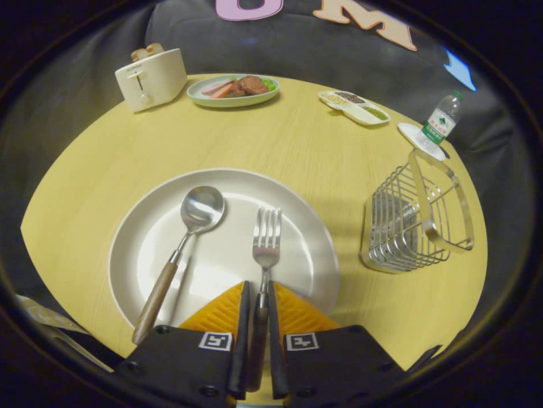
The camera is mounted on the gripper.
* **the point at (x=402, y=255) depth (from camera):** 133 millimetres.
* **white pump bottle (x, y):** White pump bottle not found.
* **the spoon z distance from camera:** 153 millimetres.
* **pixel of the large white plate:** (x=305, y=238)
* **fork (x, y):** (x=266, y=238)
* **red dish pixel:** Not visible.
